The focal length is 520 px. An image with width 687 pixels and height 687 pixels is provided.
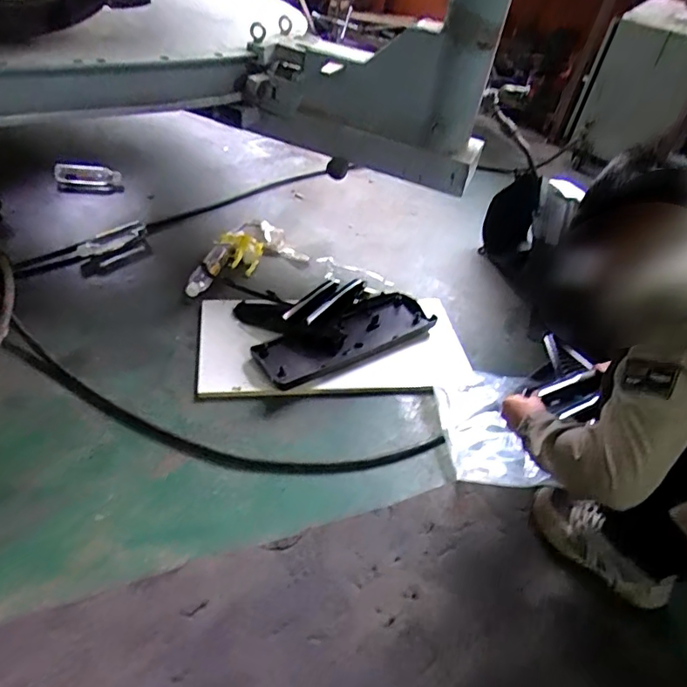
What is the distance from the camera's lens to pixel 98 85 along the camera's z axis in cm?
118.3

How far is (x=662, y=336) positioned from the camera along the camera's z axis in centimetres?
64.9

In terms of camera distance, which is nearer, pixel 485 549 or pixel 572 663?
pixel 572 663

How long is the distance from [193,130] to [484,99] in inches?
53.84

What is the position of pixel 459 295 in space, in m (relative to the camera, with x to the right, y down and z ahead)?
(0.359, -0.147, 1.604)

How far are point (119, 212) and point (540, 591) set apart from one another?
1768mm

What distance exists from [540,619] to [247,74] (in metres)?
1.501

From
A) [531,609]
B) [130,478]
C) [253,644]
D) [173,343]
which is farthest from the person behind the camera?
[173,343]

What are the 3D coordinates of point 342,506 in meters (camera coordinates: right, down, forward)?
(-0.002, 0.312, 0.992)

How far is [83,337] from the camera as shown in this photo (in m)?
1.301

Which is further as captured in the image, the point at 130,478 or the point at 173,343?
the point at 173,343

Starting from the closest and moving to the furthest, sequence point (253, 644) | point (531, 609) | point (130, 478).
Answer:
point (253, 644) < point (531, 609) < point (130, 478)

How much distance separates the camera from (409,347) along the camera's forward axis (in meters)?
1.332

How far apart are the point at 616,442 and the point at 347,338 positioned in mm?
734

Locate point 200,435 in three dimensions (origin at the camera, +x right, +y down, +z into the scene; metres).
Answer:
(-0.293, 0.189, 1.068)

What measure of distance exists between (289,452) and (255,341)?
0.342 m

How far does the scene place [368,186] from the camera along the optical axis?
2146 millimetres

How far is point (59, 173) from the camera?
73.35 inches

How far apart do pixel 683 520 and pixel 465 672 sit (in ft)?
1.270

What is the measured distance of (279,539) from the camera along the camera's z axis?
0.913 m

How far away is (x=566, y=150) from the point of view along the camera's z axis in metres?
2.463

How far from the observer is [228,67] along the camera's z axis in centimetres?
146.7
